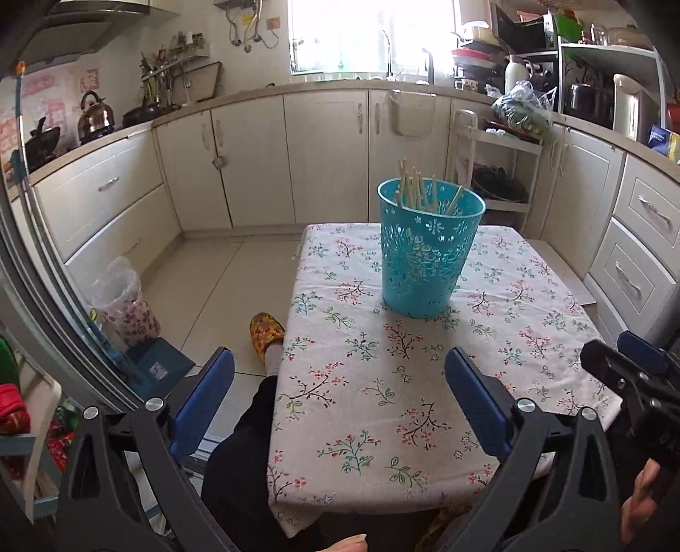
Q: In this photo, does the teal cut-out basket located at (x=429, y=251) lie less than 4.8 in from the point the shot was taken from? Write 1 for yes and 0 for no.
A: 0
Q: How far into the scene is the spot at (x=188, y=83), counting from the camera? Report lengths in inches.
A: 44.7
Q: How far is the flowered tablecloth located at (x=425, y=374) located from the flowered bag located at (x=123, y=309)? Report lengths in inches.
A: 35.9
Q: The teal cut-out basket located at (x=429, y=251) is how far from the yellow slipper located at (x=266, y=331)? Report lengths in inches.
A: 26.0
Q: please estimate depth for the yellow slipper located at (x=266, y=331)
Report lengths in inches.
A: 31.7
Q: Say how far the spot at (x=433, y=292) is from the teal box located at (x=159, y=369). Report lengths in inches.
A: 35.3
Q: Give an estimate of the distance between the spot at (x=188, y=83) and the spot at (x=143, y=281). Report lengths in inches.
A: 50.3
